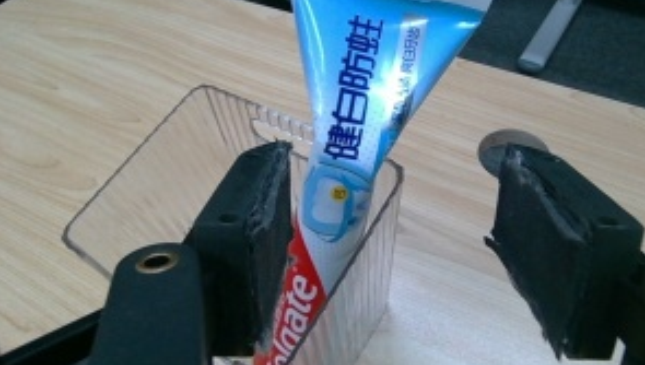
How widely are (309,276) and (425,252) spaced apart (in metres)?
0.14

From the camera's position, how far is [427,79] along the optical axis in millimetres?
139

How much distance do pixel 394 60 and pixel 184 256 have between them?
0.09 m

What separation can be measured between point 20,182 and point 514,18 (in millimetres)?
1440

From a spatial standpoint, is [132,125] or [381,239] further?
[132,125]

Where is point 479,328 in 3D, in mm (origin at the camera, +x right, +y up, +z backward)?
(85, -79, -254)

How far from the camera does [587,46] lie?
1.31 meters

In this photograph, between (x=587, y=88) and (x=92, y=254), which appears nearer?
(x=92, y=254)

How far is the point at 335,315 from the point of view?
0.579 feet

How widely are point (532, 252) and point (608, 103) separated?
0.32m

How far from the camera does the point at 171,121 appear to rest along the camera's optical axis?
0.714ft

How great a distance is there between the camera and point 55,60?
17.68 inches

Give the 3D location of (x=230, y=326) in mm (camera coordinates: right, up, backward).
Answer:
(-15, -23, -79)

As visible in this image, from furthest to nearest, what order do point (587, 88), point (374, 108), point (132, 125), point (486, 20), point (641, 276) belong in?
point (486, 20) → point (587, 88) → point (132, 125) → point (374, 108) → point (641, 276)

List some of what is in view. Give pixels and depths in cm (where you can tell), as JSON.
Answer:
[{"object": "clear holder", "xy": [165, 186]}, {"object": "toothpaste tube", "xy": [364, 108], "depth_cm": 13.9}]

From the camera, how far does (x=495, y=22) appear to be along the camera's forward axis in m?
1.42

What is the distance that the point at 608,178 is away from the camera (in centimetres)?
30.1

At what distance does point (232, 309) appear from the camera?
78mm
